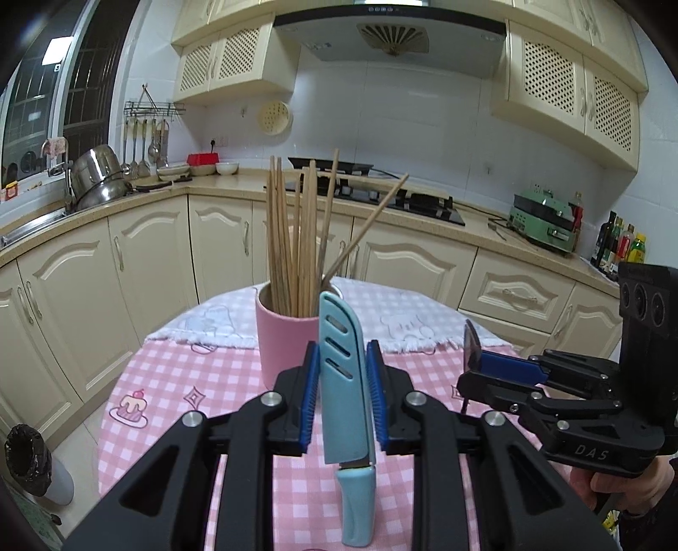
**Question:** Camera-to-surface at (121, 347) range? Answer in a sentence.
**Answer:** From where the picture was taken, the surface at (121, 347) is about 82.0 cm away.

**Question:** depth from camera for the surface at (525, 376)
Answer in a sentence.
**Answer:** From where the picture was taken, the surface at (525, 376) is about 13.9 cm away.

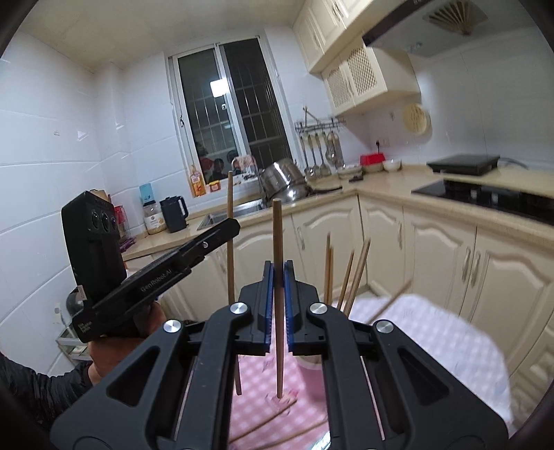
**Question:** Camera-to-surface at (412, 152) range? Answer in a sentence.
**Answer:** From where the picture was taken, the surface at (412, 152) is about 130.4 cm away.

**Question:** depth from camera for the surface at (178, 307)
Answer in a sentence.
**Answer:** From where the picture was taken, the surface at (178, 307) is about 116.9 cm away.

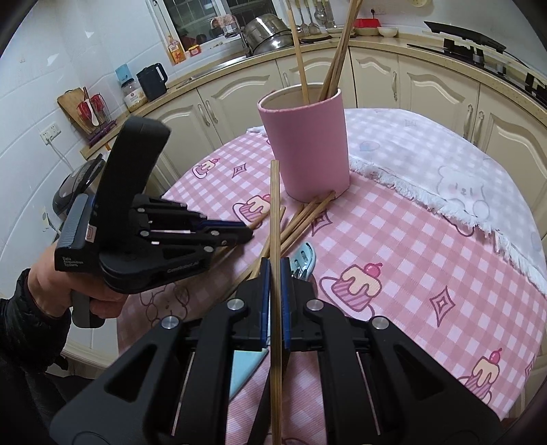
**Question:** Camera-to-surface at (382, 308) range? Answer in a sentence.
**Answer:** From where the picture was taken, the surface at (382, 308) is about 13.6 cm away.

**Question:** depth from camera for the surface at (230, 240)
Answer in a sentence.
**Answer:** From where the picture was taken, the surface at (230, 240) is about 19.2 cm away.

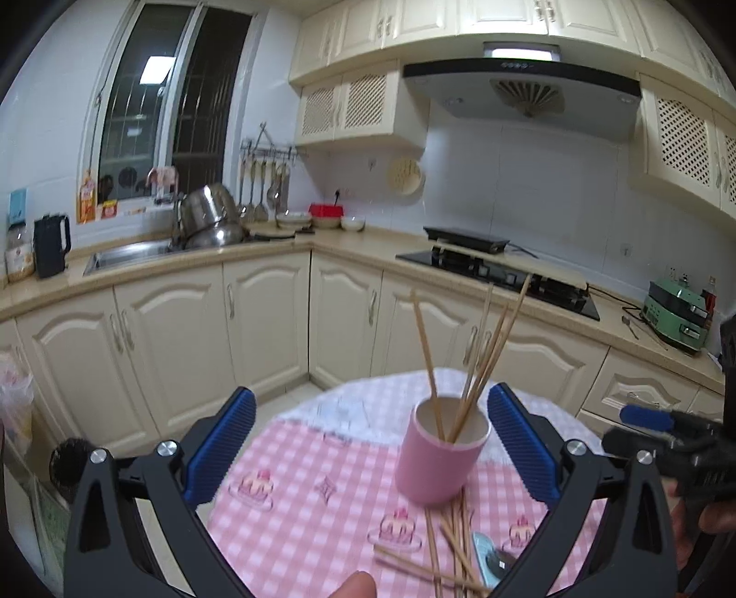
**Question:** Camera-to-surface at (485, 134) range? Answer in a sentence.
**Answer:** From where the picture was taken, the surface at (485, 134) is about 114.1 cm away.

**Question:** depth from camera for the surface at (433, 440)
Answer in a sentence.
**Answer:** From where the picture was taken, the surface at (433, 440) is about 22.5 cm away.

